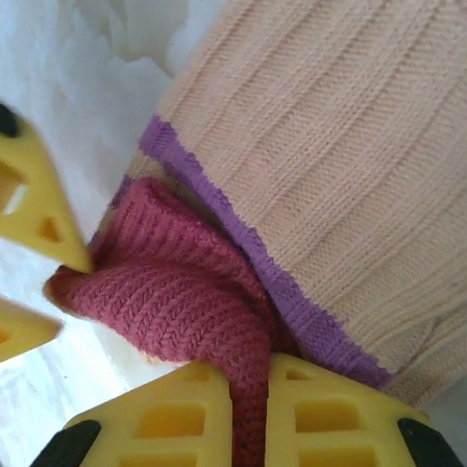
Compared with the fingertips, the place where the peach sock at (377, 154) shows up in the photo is higher.
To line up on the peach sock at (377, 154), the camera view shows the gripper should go up.
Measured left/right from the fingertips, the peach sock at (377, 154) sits 1.0 inches right.
